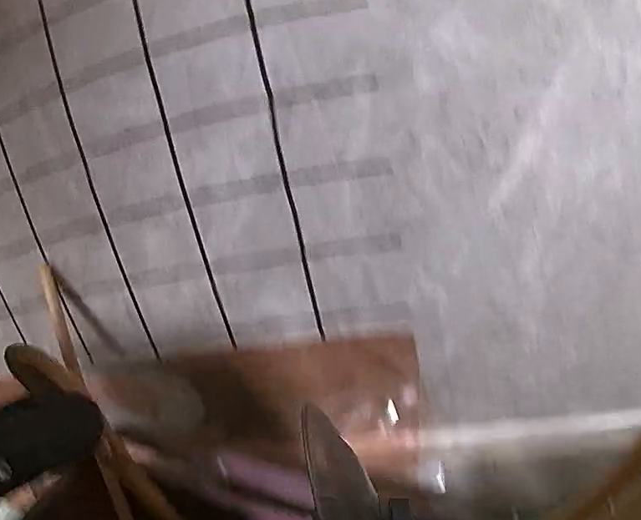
At what distance from the camera does pixel (21, 17) appear? A rough figure will do.

Around 0.17 meters.

Would you say pixel (603, 78) sits under 0.27 meters away from the camera? True or false?

True.

How far back from the lens is pixel (495, 439)? A rough figure will do.

Around 0.22 meters.

depth of pixel (628, 190)
A rough figure will do.

Around 0.17 meters.

depth of pixel (432, 443)
A rough figure will do.

Around 0.23 meters.

Estimate the distance from the camera to pixel (640, 152). A rough figure will do.

Around 0.16 meters.

0.07 meters — is pixel (584, 24) closer than that to the camera? True or false?

False.

